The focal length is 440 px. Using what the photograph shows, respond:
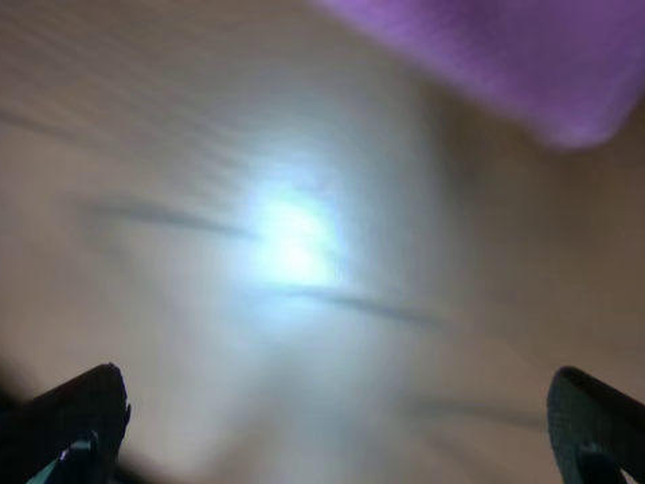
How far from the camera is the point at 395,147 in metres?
0.167

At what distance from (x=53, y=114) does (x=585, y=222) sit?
0.775 feet

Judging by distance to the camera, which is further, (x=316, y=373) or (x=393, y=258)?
(x=316, y=373)

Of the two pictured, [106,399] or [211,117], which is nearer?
[106,399]

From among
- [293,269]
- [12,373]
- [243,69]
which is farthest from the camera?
[12,373]

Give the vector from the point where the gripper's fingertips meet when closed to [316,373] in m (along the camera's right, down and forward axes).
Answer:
(-0.004, 0.029, 0.116)

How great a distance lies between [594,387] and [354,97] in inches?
4.91

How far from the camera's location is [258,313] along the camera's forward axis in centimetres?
21.0

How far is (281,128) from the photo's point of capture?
178mm

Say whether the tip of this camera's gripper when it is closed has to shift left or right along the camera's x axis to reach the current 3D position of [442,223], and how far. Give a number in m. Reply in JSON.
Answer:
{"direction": "right", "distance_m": 0.046}

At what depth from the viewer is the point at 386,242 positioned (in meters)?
0.180

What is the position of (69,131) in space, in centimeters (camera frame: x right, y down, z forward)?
(-12.1, -5.3, 20.8)

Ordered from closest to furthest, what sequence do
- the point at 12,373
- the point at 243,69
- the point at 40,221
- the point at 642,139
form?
the point at 642,139
the point at 243,69
the point at 40,221
the point at 12,373

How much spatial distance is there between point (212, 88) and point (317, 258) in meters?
0.084

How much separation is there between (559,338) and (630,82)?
0.315ft

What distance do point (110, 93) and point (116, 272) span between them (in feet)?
0.291

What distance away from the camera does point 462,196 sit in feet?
0.542

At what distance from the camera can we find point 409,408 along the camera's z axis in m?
0.201

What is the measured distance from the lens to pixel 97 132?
0.670ft

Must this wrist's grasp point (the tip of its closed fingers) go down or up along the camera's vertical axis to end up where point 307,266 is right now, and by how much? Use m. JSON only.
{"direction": "up", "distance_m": 0.023}

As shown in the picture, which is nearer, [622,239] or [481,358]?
[622,239]

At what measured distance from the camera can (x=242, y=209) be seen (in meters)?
0.195

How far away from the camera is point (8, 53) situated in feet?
0.672

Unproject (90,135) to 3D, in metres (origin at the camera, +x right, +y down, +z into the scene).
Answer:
(-0.109, -0.050, 0.206)

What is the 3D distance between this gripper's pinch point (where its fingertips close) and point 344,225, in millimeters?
97

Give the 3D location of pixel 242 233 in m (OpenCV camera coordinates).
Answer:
(-0.036, -0.004, 0.198)

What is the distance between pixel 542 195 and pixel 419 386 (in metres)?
0.098
